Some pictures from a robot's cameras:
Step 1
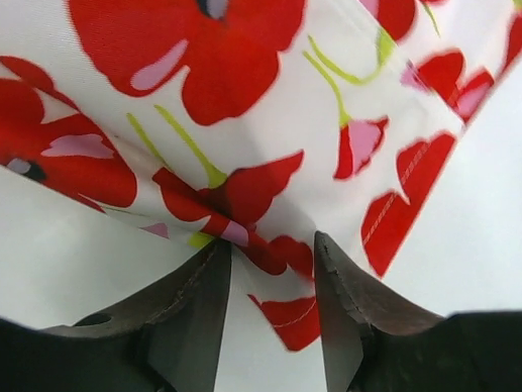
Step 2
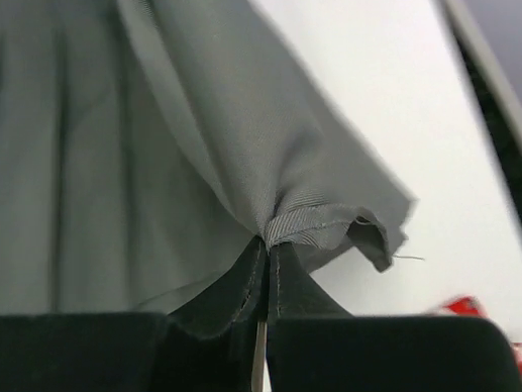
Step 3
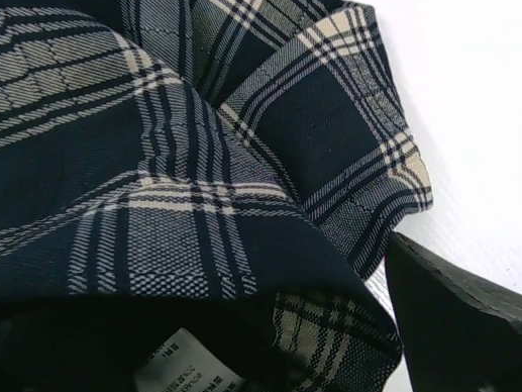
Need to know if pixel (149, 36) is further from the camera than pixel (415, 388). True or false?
True
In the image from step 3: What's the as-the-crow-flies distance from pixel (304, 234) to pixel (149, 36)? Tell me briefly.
Roughly 12.3 cm.
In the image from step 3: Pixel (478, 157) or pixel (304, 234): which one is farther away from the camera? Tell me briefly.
Pixel (478, 157), I'd say.
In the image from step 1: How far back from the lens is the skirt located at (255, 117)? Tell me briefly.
Approximately 13.7 cm.
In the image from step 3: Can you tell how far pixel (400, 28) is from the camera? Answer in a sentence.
It's roughly 21.1 cm from the lens.
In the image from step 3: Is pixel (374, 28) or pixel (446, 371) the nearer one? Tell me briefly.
Going with pixel (446, 371).
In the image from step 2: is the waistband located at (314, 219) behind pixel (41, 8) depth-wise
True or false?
False
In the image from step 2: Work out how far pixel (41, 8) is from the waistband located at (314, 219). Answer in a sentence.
They're about 29.7 cm apart.
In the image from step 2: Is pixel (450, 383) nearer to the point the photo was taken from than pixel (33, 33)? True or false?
True
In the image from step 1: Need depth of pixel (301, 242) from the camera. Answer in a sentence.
The camera is 15.3 cm from pixel (301, 242).
